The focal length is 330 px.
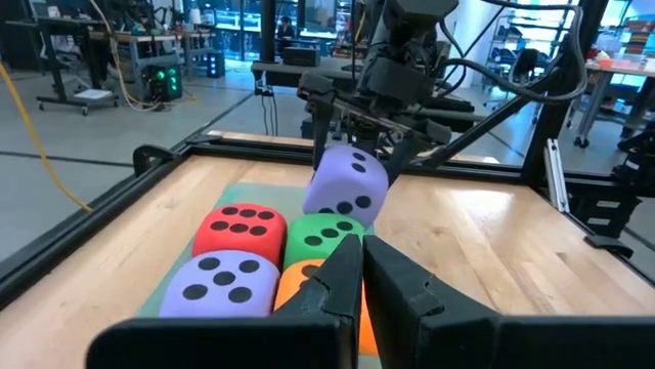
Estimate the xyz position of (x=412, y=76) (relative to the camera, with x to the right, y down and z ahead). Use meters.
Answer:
(0.077, -0.104, 0.307)

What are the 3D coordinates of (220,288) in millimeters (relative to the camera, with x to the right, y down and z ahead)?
(-83, 76, 251)

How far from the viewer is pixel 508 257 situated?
465 mm

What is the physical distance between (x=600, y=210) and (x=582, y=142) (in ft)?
11.987

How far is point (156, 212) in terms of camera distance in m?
0.486

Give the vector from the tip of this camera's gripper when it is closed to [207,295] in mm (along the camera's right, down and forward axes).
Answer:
(-101, 60, 134)

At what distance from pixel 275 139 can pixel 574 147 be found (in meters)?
3.874

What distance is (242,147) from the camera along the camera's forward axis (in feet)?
2.407

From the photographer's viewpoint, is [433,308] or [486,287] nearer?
[433,308]

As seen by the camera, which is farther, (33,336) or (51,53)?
(51,53)

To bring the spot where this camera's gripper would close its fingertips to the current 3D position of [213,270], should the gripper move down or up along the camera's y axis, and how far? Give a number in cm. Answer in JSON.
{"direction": "down", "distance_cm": 4.7}

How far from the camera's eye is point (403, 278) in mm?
74

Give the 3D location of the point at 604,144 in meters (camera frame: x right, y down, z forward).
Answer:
(3.125, -0.501, 3.734)

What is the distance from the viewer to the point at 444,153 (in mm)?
699

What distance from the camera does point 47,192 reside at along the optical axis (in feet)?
6.815

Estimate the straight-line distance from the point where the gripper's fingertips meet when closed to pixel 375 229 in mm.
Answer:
398

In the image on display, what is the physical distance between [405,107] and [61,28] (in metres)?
4.399

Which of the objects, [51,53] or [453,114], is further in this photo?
[51,53]

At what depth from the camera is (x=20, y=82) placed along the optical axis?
165.42 inches

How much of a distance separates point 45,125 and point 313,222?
3.950 meters

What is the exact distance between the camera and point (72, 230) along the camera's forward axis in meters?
0.402

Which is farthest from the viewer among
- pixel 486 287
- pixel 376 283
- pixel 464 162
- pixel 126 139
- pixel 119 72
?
pixel 119 72

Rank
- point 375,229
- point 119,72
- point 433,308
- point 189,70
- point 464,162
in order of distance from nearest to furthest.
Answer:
point 433,308
point 375,229
point 464,162
point 119,72
point 189,70

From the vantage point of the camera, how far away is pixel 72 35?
3.445 meters

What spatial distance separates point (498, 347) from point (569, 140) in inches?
177.89

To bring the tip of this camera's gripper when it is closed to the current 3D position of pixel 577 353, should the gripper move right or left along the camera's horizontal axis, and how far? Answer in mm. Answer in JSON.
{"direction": "right", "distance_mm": 17}

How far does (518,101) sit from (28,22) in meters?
4.645
